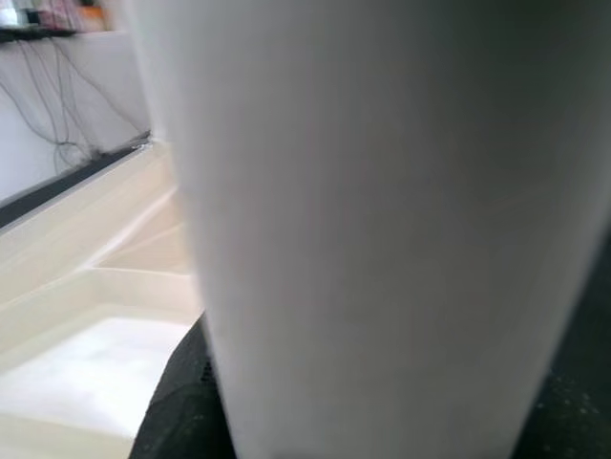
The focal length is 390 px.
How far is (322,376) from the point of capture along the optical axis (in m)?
0.058

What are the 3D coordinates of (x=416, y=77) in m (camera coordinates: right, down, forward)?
(0.011, -0.014, 0.038)

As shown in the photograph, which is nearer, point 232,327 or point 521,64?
point 521,64

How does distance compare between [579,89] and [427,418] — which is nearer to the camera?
[579,89]

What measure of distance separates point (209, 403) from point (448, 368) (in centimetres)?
3.9

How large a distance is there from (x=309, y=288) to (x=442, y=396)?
0.096 ft

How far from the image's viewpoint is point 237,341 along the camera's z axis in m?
0.061

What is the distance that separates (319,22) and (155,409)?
0.063m

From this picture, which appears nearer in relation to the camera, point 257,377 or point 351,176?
point 351,176

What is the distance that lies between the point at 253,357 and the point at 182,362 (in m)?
0.019

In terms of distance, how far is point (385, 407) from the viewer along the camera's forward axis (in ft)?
0.199

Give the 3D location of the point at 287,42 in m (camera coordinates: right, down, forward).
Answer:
(-0.001, -0.018, 0.038)

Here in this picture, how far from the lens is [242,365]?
63 mm

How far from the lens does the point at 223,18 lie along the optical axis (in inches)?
1.56

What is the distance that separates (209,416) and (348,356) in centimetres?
2.7

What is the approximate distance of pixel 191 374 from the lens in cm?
6.9

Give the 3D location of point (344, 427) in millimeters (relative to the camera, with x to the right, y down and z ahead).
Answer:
(7, 34, 63)

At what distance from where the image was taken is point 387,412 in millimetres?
61

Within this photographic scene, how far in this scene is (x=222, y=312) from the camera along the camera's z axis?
2.39 inches

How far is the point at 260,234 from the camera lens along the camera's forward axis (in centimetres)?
5.0
